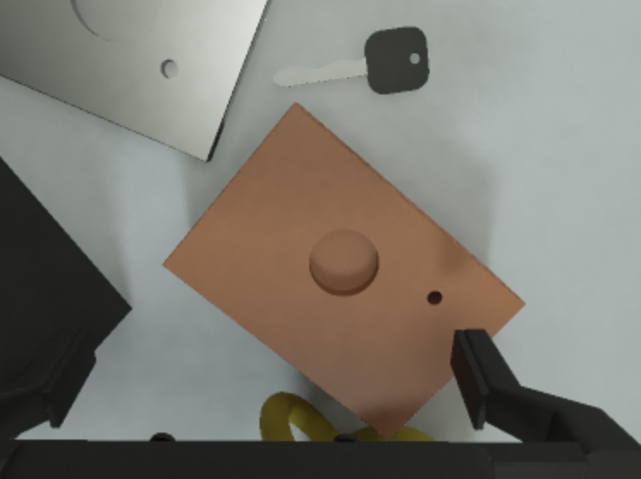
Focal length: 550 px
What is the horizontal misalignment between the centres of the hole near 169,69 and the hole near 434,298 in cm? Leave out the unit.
12
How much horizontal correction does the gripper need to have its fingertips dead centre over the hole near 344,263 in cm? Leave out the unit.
3
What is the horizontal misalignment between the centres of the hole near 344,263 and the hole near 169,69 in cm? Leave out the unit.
9
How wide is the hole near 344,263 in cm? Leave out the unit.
2
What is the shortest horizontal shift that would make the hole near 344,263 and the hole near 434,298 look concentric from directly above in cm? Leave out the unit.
3
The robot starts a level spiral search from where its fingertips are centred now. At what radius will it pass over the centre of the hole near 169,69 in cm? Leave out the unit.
9
